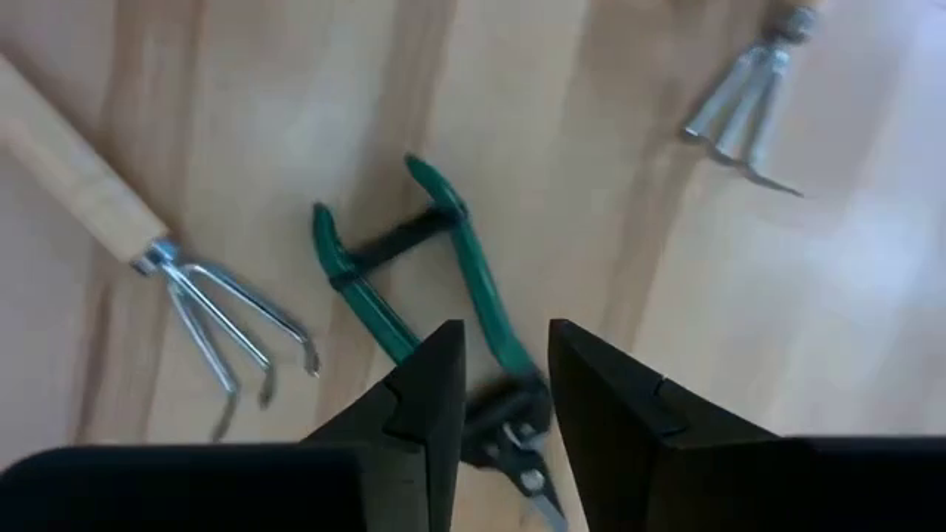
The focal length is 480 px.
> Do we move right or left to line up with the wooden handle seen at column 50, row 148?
left
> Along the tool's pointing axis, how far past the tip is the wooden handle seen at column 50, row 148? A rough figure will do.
0.05 m
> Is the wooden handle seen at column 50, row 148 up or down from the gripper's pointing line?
up
